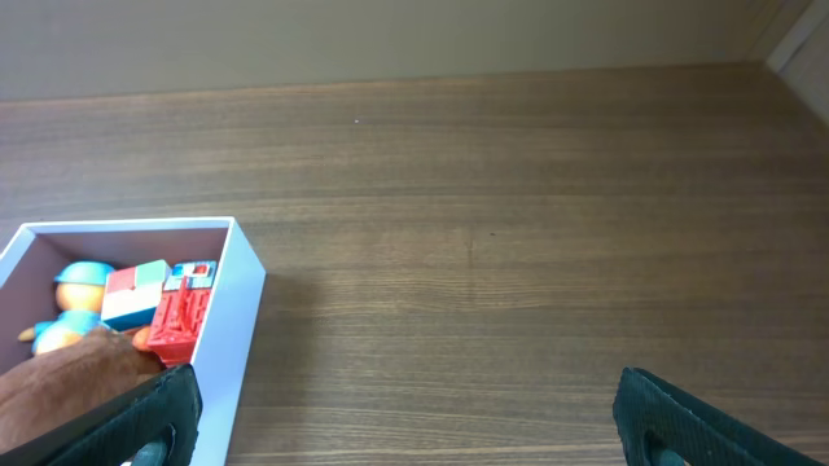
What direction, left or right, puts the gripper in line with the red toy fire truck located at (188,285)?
Left
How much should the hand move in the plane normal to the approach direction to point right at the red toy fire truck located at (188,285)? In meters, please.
0.187 m to the left, 0.115 m down
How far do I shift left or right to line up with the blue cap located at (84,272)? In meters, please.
0.302 m to the left
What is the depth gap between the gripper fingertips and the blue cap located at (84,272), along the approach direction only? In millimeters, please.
~258 mm
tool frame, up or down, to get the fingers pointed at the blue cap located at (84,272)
Down
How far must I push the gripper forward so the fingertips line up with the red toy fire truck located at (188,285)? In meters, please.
~0.226 m
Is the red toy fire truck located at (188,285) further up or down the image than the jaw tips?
Up
